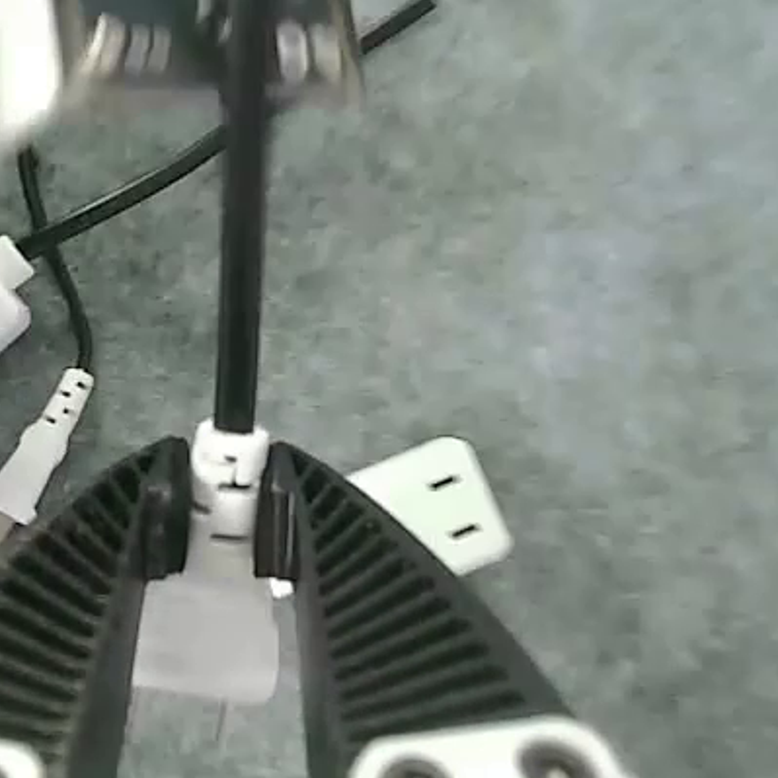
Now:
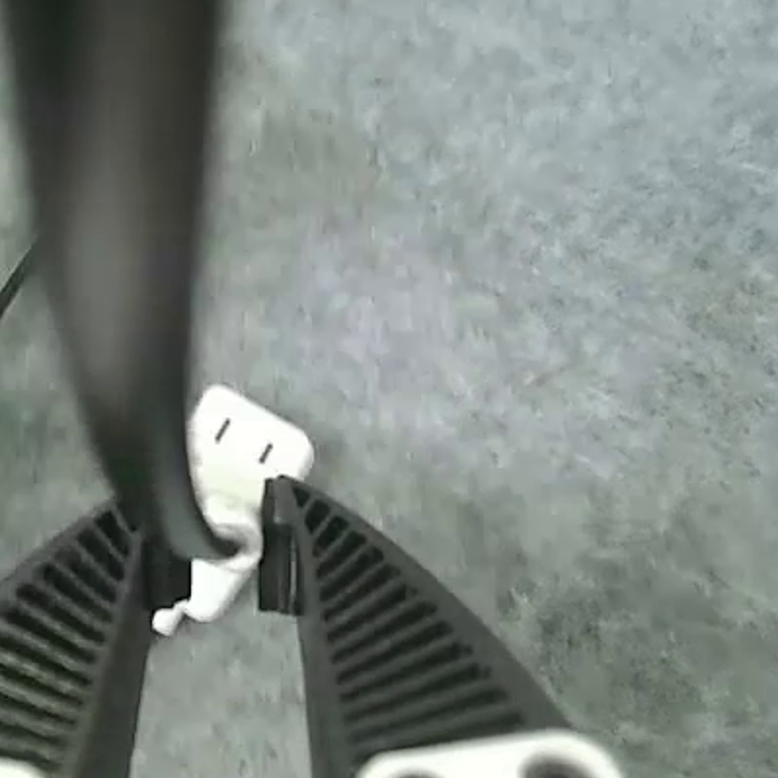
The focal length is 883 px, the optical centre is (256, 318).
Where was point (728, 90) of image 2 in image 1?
out of view
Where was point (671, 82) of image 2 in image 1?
out of view
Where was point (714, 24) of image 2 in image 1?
out of view
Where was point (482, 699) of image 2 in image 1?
on the gripper
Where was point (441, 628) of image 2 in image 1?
on the gripper
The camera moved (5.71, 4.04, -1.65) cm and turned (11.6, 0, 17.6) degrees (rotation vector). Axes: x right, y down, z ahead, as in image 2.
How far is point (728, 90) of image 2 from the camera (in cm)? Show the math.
In image 1: out of view, so can't triangulate
Depth ≈ 29.9 cm
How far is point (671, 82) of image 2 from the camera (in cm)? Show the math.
In image 1: out of view, so can't triangulate
Depth ≈ 29.9 cm
